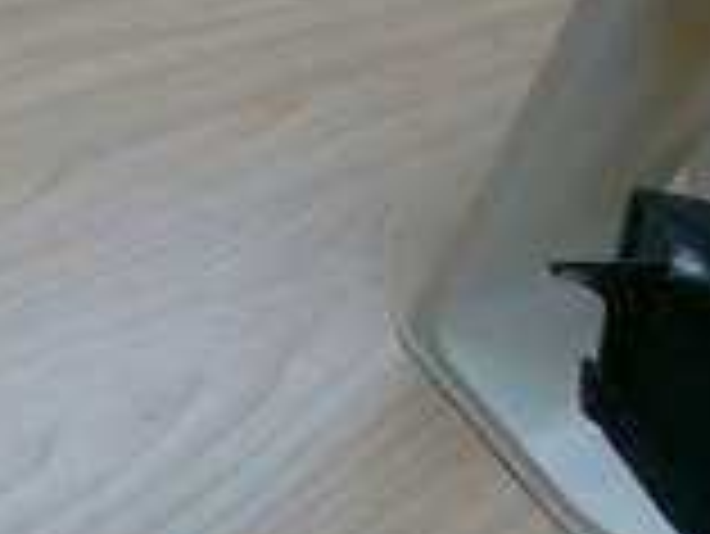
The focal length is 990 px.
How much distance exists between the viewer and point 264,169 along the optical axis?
388 millimetres

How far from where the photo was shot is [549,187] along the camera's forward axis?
294mm

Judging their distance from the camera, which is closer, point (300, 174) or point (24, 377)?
point (24, 377)

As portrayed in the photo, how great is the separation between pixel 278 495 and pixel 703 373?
21.8cm

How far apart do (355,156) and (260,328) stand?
101 mm

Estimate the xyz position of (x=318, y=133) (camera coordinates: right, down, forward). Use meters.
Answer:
(-0.016, -0.055, 0.409)

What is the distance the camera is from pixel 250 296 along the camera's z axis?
344 mm

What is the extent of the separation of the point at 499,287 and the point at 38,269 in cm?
15.6

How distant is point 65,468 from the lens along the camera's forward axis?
0.283 m

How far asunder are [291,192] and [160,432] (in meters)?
0.121

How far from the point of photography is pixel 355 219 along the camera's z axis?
1.254 feet

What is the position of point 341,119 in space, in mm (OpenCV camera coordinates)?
(-7, -62, 419)

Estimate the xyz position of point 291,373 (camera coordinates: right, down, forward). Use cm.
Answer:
(-2.2, 3.5, 32.8)

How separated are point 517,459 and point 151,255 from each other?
140mm

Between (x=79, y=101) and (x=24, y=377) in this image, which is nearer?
(x=24, y=377)

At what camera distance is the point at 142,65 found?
40.9 centimetres

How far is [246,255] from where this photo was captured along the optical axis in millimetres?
356

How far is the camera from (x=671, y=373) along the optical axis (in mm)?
99

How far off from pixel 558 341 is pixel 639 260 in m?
0.255

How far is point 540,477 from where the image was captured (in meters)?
0.319
